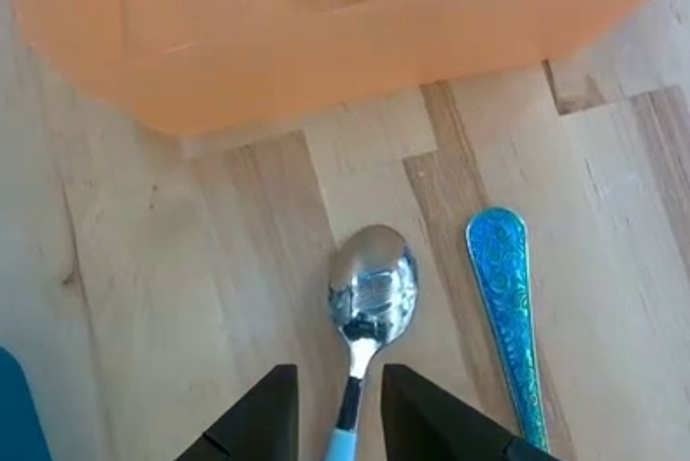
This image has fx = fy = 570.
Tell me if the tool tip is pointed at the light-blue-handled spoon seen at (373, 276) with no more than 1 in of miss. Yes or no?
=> Yes.
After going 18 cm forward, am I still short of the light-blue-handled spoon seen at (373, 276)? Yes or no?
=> No.
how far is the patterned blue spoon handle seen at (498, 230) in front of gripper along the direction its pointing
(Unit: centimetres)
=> 9.3 cm.
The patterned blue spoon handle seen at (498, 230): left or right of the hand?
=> Right.
